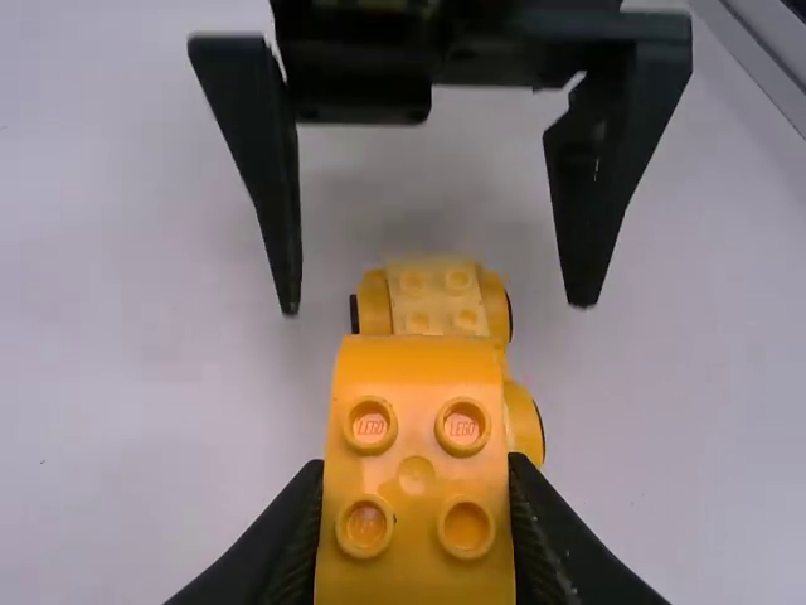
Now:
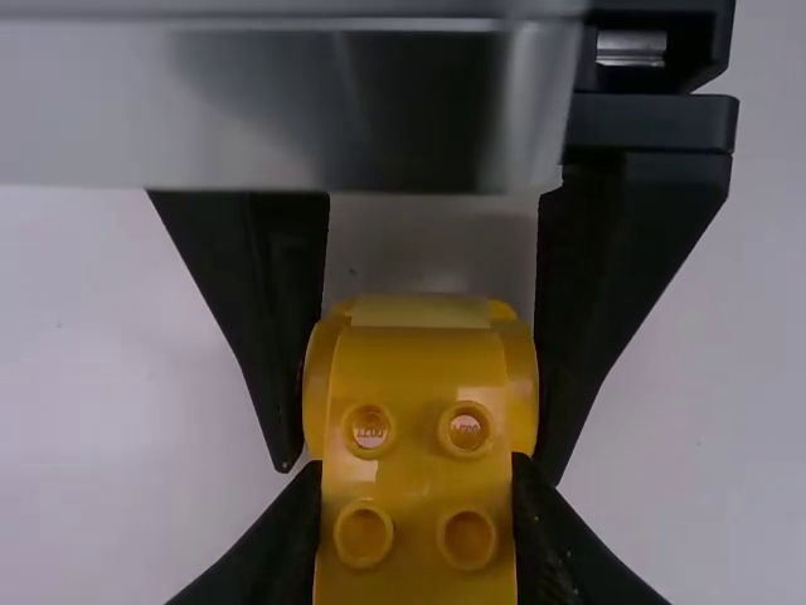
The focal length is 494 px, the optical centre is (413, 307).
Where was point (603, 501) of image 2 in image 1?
[577, 374]
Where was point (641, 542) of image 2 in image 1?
[606, 394]
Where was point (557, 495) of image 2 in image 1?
on the gripper
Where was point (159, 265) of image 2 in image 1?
[242, 273]
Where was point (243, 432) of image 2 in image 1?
[330, 369]
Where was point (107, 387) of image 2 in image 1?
[221, 355]
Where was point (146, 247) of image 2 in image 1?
[229, 263]
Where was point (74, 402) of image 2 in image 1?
[198, 368]
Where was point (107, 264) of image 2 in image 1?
[202, 276]
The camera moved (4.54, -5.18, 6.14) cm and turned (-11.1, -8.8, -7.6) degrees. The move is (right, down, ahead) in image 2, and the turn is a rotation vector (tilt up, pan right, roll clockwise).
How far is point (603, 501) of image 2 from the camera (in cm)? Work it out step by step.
In image 1: (577, 374)
Lens distortion: small
With the camera's turn undone = (577, 374) rotated by (11.1, 8.8, 7.6) degrees = (659, 307)
Disparity in y = 307 - 501 = -194 px
Pixels from centre = 307 - 307 = 0 px
Depth = (focal length * move down - pixels from centre * move ahead) / disparity = (494 * (-5.18) - 0 * 6.14) / (-194) = (-2558.92 - 0) / (-194) = -2558.92 / (-194) = 13.2 cm
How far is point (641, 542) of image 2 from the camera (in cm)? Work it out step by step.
In image 1: (606, 394)
Lens distortion: small
With the camera's turn undone = (606, 394) rotated by (11.1, 8.8, 7.6) degrees = (687, 331)
Disparity in y = 331 - 542 = -211 px
Pixels from centre = 331 - 307 = 24 px
Depth = (focal length * move down - pixels from centre * move ahead) / disparity = (494 * (-5.18) - 24 * 6.14) / (-211) = (-2558.92 - 147.36) / (-211) = -2706.28 / (-211) = 12.8 cm
